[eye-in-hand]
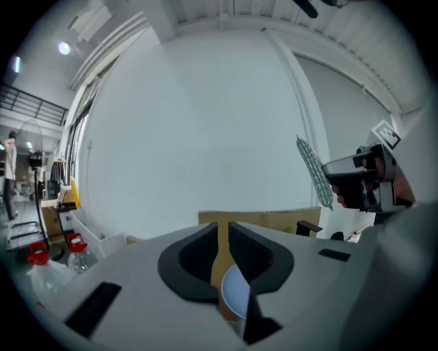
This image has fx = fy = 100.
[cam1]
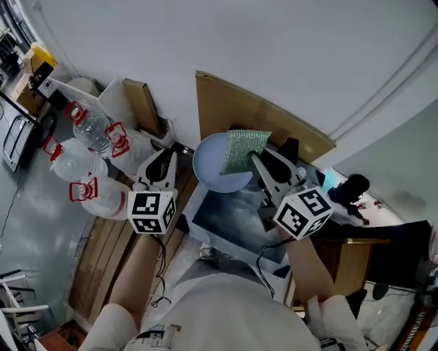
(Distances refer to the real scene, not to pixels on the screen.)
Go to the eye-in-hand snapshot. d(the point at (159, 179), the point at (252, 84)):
747 mm
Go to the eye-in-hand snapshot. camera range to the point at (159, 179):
496 mm
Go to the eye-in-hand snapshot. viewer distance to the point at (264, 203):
444 mm
